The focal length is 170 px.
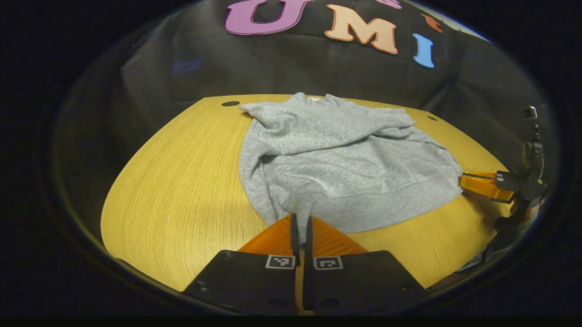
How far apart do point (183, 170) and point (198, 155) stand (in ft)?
0.138

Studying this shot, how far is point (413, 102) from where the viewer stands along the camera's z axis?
25.17 inches

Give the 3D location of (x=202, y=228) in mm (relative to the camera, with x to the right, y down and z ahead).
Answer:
(-86, 71, 135)

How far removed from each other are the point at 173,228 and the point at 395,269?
0.183m

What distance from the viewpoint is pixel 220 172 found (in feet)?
0.679

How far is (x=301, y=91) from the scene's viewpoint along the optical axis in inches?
26.16

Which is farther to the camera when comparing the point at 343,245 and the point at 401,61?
the point at 401,61

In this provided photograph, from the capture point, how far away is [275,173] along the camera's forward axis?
0.193m

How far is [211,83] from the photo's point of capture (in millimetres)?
537

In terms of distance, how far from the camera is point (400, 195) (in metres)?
0.164

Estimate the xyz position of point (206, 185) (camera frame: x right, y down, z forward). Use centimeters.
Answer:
(-10.4, 3.0, 18.5)

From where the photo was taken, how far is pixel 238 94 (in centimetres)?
60.7

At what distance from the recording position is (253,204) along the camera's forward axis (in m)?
0.163

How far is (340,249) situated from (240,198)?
122 millimetres

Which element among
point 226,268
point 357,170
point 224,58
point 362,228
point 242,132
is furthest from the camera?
point 224,58

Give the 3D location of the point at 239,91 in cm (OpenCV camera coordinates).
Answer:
(-21.4, -32.4, 59.9)

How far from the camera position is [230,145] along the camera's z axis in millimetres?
265

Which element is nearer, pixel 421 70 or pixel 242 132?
pixel 242 132

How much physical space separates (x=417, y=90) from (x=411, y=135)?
0.562 metres

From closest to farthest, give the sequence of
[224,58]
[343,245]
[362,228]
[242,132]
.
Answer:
[343,245], [362,228], [242,132], [224,58]

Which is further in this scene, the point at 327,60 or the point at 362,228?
the point at 327,60

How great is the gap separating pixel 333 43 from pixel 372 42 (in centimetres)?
17.0

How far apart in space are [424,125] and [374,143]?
1.384 ft
